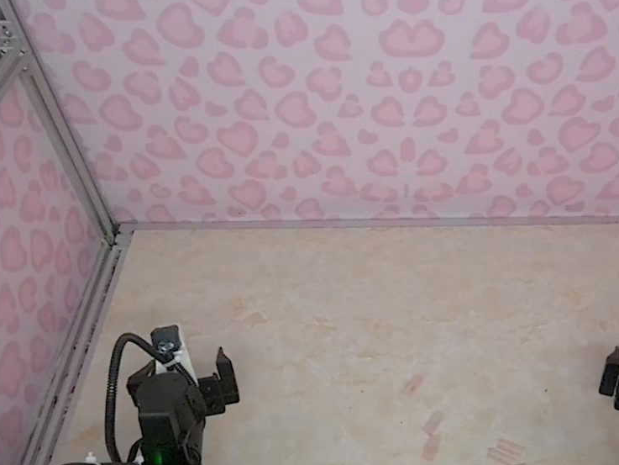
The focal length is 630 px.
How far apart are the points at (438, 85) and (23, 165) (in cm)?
68.1
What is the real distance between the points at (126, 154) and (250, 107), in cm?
25.8
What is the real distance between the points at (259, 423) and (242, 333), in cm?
17.2
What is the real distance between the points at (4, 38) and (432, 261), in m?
0.770
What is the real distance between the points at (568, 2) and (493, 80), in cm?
16.0
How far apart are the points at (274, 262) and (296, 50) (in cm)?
38.6
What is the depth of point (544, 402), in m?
0.988
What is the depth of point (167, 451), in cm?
72.0
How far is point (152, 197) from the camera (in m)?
1.214
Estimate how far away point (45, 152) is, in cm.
106.2
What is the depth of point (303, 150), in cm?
113.9
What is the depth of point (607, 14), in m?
0.955
